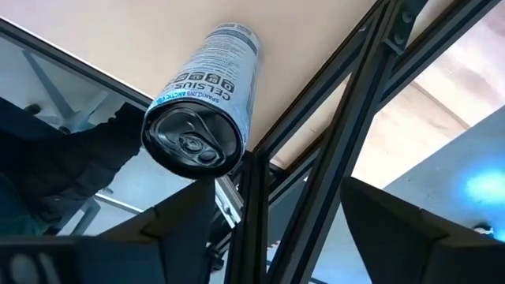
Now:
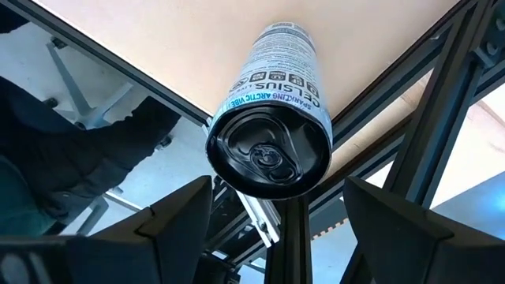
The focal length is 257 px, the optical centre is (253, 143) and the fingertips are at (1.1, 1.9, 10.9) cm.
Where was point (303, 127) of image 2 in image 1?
[216, 118]
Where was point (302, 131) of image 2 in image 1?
[215, 121]
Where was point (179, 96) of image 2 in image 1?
[143, 95]
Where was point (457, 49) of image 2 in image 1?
[373, 41]
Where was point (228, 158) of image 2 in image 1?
[161, 147]
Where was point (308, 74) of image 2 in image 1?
[228, 72]
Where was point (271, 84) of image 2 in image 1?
[188, 84]
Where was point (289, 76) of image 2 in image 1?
[208, 75]
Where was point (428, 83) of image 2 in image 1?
[352, 73]
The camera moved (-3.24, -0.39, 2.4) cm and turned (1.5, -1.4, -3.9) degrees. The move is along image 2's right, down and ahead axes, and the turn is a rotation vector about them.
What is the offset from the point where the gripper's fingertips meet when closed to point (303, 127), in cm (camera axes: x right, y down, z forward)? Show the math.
In image 1: (216, 118)
Lens distortion: small
Corrected for the turn = (216, 118) rotated by (-1.5, 1.4, 3.9) degrees = (224, 123)
Shift in x = 224 - 303 = -79 px
Pixels from centre = 224 - 253 = -29 px
Depth = (focal length × move right - pixels from centre × move ahead) / shift = (257 × (-3.24) - (-29) × 2.4) / (-79) = (-832.68 - (-69.6)) / (-79) = -763.08 / (-79) = 9.7 cm
Right of the camera = (x - centre x) × depth / focal length = (303 - 253) × 9.7 / 257 = 1.9 cm
Down from the camera = (y - centre y) × depth / focal length = (127 - 143) × 9.7 / 257 = -0.6 cm
Offset = (right, down, depth) - fingertips = (1.9, -0.6, 9.7) - (1.1, 1.9, 10.9) = (0.8, -2.5, -1.2) cm
Between the fingers? no
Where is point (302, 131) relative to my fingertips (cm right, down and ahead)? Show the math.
In image 1: (215, 121)
Lens distortion: small
Corrected for the turn = (215, 121) rotated by (-1.5, 1.4, 3.9) degrees = (223, 126)
Shift in x = 223 - 302 = -79 px
Pixels from centre = 223 - 253 = -30 px
Depth = (focal length × move right - pixels from centre × move ahead) / shift = (257 × (-3.24) - (-30) × 2.4) / (-79) = (-832.68 - (-72)) / (-79) = -760.68 / (-79) = 9.6 cm
Right of the camera = (x - centre x) × depth / focal length = (302 - 253) × 9.6 / 257 = 1.8 cm
Down from the camera = (y - centre y) × depth / focal length = (131 - 143) × 9.6 / 257 = -0.4 cm
Offset = (right, down, depth) - fingertips = (1.8, -0.4, 9.6) - (1.1, 1.9, 10.9) = (0.7, -2.3, -1.3) cm
Between the fingers? no
